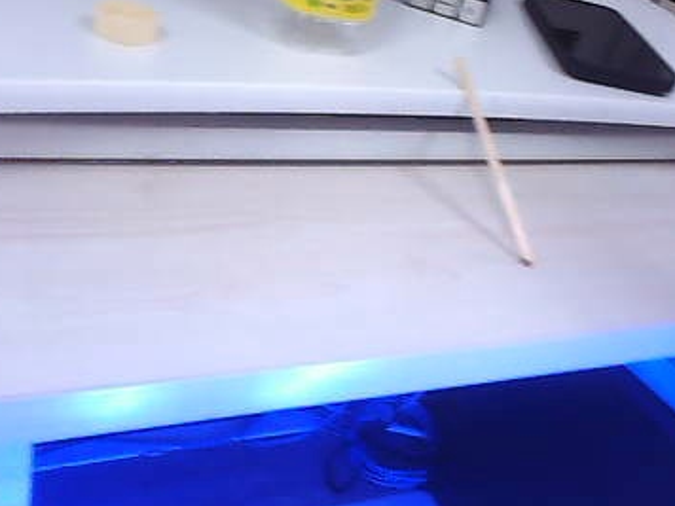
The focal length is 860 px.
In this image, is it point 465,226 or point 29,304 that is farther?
point 465,226

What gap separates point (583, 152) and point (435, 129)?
0.416 feet

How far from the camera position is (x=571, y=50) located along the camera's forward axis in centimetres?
58.9

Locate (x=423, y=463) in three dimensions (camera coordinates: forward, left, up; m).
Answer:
(1.306, -0.131, -0.320)

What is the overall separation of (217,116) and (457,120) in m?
0.160

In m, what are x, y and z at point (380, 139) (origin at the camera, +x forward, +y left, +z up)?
(0.518, -0.026, 0.069)

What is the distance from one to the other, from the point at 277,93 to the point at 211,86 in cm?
3.8

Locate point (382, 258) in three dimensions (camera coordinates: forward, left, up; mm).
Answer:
(451, -23, -3)

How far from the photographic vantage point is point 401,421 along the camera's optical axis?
4.343ft

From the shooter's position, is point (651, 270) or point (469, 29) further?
point (469, 29)

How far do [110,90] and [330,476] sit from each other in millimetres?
1006

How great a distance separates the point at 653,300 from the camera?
1.572 ft

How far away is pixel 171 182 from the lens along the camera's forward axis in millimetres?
466

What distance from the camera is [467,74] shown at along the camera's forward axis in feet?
1.759

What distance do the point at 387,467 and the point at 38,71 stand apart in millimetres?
1003

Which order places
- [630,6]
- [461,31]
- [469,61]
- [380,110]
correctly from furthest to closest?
[630,6] > [461,31] > [469,61] > [380,110]

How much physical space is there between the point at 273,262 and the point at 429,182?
14.8cm

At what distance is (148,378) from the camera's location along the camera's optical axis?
34.2cm

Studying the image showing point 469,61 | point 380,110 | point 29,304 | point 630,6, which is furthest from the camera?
point 630,6

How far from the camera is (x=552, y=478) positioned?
1047mm

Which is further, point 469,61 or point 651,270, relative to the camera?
point 469,61

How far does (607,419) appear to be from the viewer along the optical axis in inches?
37.59

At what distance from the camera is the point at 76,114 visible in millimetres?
435
